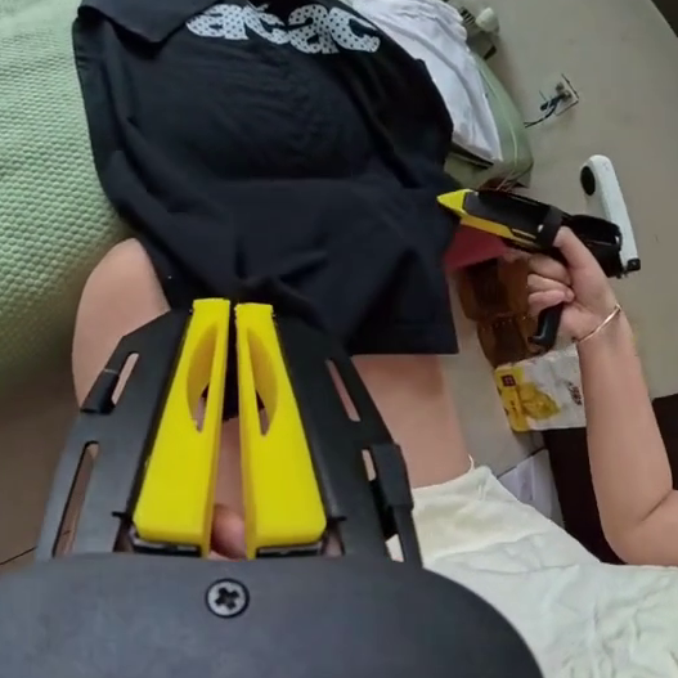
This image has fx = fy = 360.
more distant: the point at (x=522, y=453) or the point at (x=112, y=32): the point at (x=522, y=453)
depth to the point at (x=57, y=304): 0.213 m
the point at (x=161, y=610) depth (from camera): 0.041 m
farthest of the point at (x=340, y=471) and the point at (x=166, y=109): the point at (x=166, y=109)
